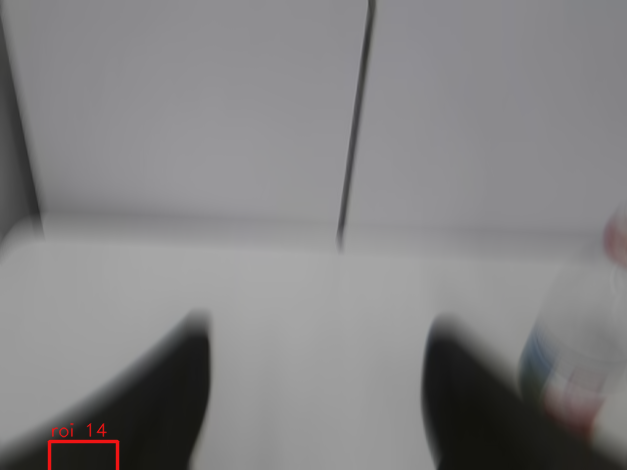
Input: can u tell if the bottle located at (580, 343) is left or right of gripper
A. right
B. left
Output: A.
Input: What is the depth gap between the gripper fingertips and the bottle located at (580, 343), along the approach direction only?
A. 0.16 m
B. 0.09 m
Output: A.
